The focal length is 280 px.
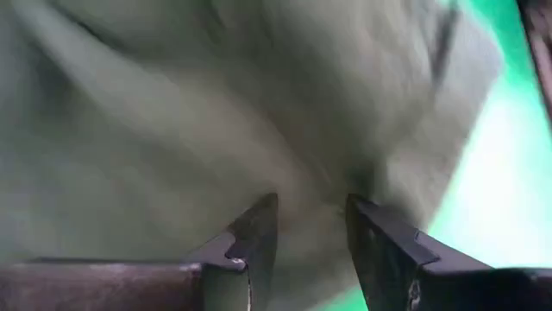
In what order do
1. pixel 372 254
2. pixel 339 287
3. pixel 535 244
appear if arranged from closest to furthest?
pixel 372 254 < pixel 339 287 < pixel 535 244

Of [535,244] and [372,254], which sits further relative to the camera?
[535,244]

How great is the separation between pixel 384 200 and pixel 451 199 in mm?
48

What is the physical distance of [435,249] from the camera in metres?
0.064

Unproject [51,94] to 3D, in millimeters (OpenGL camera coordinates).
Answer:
(-97, 27, -118)

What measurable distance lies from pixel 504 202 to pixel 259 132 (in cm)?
12.5

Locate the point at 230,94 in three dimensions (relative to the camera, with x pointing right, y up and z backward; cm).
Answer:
(-2.1, 2.8, -12.1)

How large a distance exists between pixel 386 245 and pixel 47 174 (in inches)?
5.14

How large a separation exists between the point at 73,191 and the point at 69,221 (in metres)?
0.012

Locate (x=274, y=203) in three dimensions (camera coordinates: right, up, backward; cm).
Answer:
(-0.1, -1.5, -9.6)

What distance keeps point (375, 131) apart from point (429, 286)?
0.071 m

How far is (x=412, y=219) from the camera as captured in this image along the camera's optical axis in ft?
0.364

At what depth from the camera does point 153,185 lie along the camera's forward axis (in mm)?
116

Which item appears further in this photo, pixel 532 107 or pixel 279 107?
pixel 532 107

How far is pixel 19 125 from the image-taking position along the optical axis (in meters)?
0.115

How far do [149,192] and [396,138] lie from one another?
10.5 cm

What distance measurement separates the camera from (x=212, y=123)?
0.385ft

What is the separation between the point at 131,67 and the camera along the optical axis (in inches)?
4.75

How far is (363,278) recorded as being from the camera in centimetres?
8.6

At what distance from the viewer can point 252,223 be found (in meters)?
0.078

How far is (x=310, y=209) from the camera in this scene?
0.378 feet

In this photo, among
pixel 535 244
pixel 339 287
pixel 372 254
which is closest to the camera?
pixel 372 254
